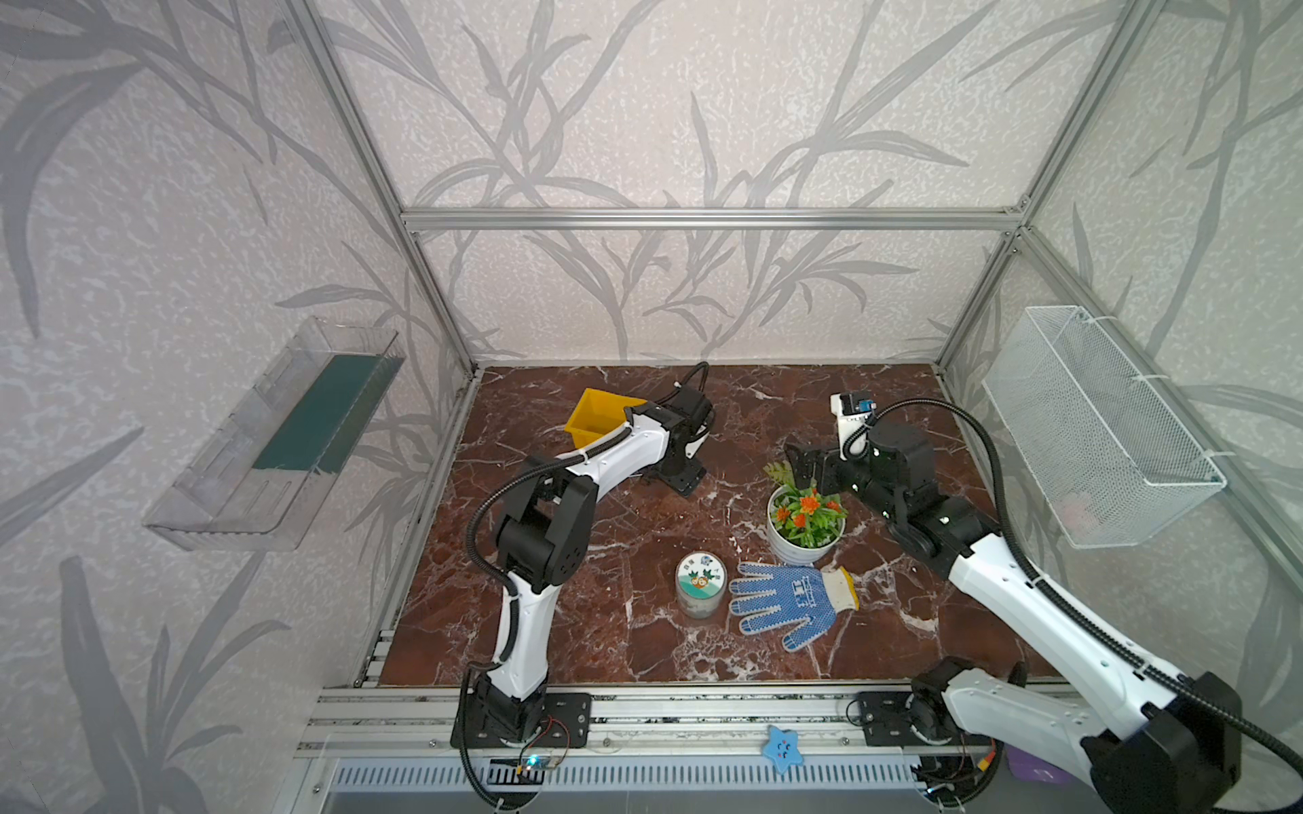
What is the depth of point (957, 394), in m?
1.23
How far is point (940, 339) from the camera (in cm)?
122.6
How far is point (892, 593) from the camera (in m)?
0.88
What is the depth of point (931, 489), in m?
0.58
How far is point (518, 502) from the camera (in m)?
0.55
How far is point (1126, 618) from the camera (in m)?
0.78
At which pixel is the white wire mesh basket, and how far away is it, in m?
(1125, 469), 0.627 m
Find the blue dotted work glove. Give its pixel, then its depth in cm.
(782, 596), 87.4 cm
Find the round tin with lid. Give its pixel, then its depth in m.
(701, 575), 0.811 m
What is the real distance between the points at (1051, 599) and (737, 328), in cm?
85.9
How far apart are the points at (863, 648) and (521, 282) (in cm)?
97.8
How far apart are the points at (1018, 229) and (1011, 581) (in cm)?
77.4
